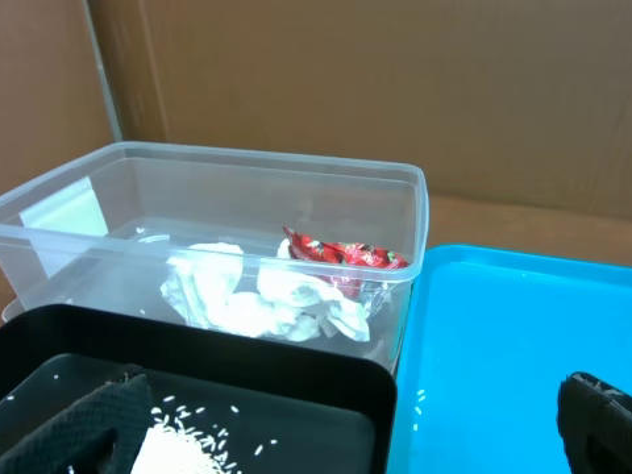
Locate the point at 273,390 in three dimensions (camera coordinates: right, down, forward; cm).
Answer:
(-2.9, 10.7, 30.3)

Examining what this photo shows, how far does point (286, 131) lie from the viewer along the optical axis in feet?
2.130

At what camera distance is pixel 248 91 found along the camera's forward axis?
64.1 cm

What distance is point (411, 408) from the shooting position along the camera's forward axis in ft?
0.937

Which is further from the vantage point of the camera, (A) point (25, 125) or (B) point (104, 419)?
(A) point (25, 125)

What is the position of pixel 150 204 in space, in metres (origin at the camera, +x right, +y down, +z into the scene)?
(-0.179, -0.035, 0.485)

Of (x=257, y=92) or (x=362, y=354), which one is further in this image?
(x=257, y=92)

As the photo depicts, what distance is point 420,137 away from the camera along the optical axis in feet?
1.905

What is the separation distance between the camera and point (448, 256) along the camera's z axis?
44.1 cm

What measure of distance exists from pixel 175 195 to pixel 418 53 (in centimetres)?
33.8

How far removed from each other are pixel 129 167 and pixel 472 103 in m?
0.413

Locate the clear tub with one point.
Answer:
[91,184]

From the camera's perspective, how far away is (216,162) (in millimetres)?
442

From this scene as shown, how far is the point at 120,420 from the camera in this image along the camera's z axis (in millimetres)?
87

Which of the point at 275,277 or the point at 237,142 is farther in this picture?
the point at 237,142

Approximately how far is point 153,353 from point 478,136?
462mm

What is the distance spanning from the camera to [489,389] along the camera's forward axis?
301 millimetres

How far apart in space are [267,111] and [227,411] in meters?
0.465

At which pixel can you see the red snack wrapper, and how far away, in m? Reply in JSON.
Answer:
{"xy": [345, 253], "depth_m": 0.343}
